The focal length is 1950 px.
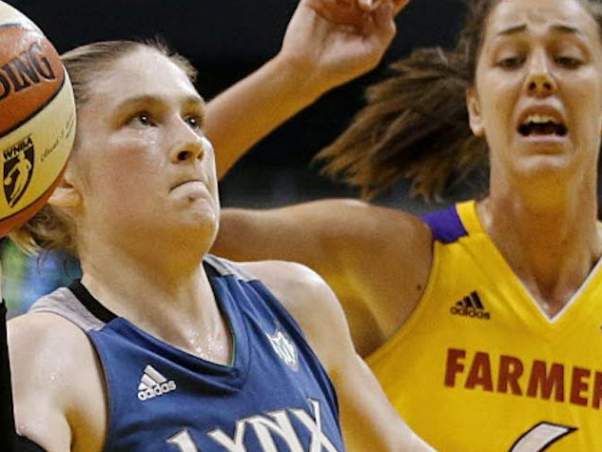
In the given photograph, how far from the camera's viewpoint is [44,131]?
3.23 metres

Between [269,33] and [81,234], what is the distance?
792 inches

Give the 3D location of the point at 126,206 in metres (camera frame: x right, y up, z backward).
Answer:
(-0.31, 0.03, -3.47)

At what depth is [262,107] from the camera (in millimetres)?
4813

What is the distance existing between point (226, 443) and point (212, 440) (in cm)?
3

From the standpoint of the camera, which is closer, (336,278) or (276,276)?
(276,276)

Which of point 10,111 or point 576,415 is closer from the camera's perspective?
point 10,111

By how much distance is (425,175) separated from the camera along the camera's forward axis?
17.0 feet

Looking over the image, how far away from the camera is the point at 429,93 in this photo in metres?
5.12

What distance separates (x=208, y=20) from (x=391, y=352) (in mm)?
19101

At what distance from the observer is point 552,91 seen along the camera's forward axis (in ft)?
15.4

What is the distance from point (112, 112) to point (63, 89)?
225mm

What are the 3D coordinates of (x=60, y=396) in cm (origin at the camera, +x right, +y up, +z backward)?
(-38, -27, -312)

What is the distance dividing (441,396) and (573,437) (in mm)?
322

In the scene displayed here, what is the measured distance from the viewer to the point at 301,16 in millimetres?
4887

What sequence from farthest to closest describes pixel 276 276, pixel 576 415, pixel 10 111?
pixel 576 415 > pixel 276 276 > pixel 10 111

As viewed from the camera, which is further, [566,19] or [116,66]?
[566,19]

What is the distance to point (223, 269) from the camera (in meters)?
3.71

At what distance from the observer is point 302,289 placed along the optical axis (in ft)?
12.4

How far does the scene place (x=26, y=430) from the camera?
299 centimetres

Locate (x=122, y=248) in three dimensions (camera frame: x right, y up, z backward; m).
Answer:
(-0.32, -0.04, -3.49)

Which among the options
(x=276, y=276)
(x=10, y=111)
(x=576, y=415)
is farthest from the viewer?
(x=576, y=415)

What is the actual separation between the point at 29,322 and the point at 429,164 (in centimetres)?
206
